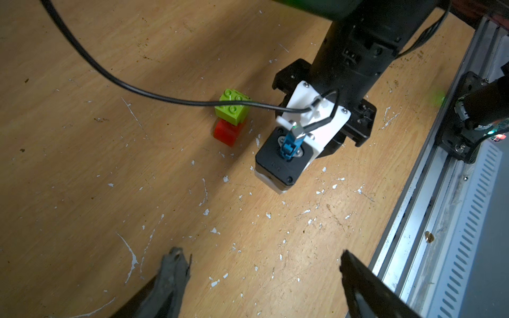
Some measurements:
To line the gripper up with the red plastic brick at (227, 131), it should move 48 millimeters to the left and 7 millimeters up.
The side of the gripper that the lime green brick at (234, 113) is on is the left.
Along where the gripper points, the separation between its tips and the red plastic brick at (227, 131) is 186 millimeters.
Moving straight along its axis, the tool tip reaches the level of the lime green brick at (234, 113) after 163 millimeters.
